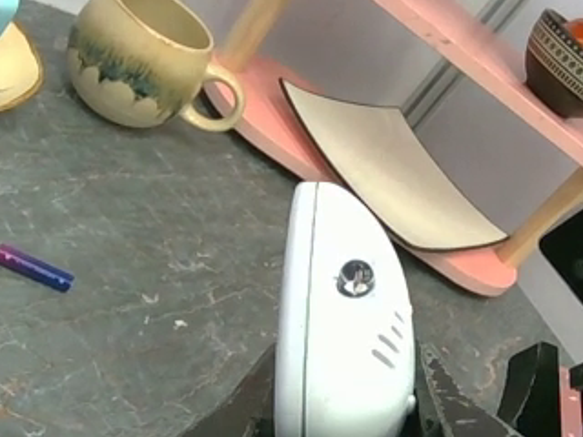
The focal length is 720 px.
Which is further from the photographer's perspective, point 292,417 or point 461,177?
point 461,177

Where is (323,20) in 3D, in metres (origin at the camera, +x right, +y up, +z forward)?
(0.039, 0.228, 0.847)

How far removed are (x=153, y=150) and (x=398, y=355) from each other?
0.51 meters

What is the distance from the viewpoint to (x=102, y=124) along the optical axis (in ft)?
1.87

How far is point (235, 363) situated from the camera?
0.46 metres

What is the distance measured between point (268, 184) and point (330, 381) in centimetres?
56.2

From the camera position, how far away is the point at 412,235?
641 millimetres

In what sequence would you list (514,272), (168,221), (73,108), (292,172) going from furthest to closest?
(514,272)
(292,172)
(73,108)
(168,221)

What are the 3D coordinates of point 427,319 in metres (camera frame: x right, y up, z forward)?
(0.125, -0.093, 0.643)

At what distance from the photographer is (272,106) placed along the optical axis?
696 millimetres

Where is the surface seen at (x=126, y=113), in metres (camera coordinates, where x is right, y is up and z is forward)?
(-0.122, 0.077, 0.556)

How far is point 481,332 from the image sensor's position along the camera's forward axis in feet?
2.25

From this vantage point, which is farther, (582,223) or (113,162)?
(113,162)

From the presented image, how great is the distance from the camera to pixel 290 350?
9.7 cm

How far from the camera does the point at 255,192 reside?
0.63 meters

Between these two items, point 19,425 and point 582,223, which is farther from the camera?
point 19,425

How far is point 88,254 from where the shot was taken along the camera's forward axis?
45.6cm

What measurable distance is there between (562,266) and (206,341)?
0.807ft

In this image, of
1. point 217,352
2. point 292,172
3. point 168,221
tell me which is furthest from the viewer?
point 292,172

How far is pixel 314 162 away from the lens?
0.67m

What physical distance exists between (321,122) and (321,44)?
0.671ft

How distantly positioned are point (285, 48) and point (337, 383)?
0.78 m

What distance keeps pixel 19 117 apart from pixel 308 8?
405mm
